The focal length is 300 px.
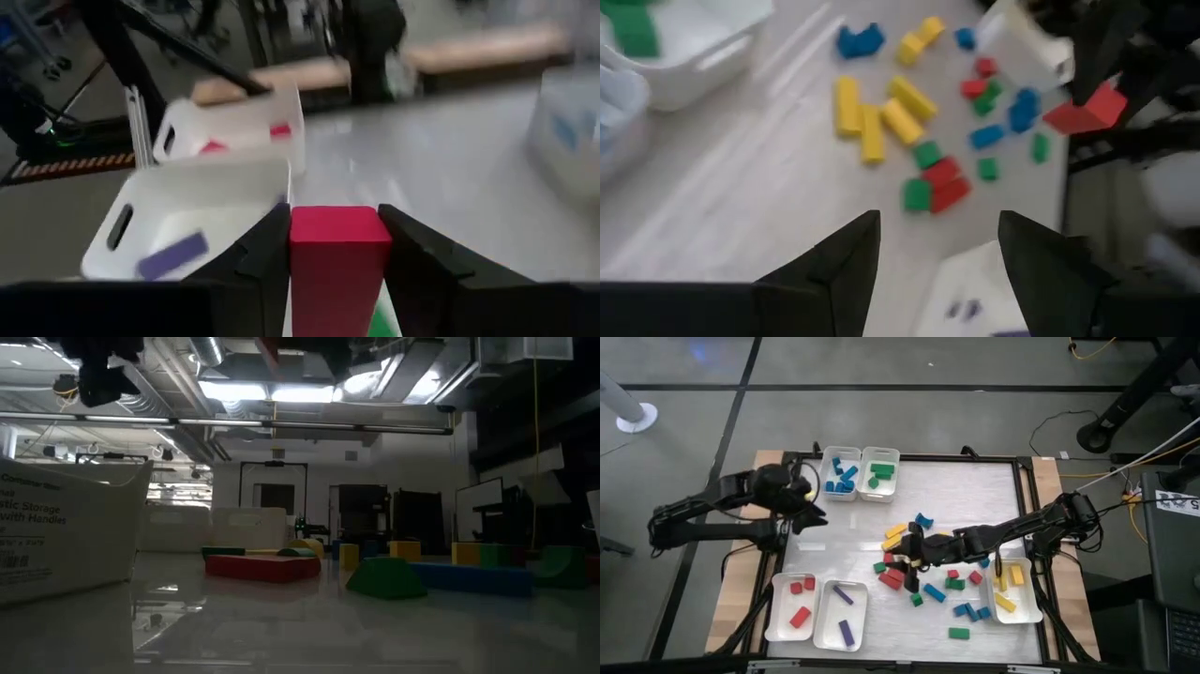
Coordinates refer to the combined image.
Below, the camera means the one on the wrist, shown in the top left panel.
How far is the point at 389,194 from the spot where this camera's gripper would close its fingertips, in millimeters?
287

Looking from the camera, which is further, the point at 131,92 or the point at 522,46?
the point at 522,46

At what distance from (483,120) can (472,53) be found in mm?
199

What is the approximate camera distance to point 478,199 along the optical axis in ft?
1.156

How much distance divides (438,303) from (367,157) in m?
0.371

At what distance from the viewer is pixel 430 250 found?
71 millimetres

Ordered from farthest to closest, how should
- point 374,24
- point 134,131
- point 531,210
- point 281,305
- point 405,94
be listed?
point 405,94, point 134,131, point 374,24, point 531,210, point 281,305

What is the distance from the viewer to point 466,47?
1.912 ft

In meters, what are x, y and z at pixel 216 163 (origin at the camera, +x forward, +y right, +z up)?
(0.360, -0.098, 0.005)

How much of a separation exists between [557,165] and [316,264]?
393 millimetres

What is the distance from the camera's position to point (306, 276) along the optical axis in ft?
0.293

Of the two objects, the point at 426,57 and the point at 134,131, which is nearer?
the point at 134,131

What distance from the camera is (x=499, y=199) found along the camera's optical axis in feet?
1.143

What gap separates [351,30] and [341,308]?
0.397m

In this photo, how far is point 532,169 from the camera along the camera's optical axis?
1.208 ft

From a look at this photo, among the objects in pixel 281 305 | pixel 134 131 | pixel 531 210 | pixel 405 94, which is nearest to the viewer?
pixel 281 305

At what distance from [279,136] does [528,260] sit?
34.4 centimetres

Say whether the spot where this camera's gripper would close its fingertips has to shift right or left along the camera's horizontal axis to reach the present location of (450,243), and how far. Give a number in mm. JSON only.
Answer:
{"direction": "right", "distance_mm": 27}

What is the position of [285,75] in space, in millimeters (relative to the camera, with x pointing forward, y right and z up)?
(576, -25, 175)

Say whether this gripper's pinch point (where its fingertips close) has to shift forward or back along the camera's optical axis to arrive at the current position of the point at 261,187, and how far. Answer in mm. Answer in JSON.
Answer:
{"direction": "forward", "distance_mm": 268}

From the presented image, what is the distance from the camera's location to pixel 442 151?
41.3 cm

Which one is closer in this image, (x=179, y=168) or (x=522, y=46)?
(x=179, y=168)

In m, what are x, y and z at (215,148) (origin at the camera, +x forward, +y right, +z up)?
(0.477, -0.131, 0.030)

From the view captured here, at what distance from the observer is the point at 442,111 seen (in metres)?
0.471

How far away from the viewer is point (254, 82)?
0.481 meters

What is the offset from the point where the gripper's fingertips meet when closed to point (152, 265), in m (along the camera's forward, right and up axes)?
(0.226, -0.172, -0.090)

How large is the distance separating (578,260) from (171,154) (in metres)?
0.490
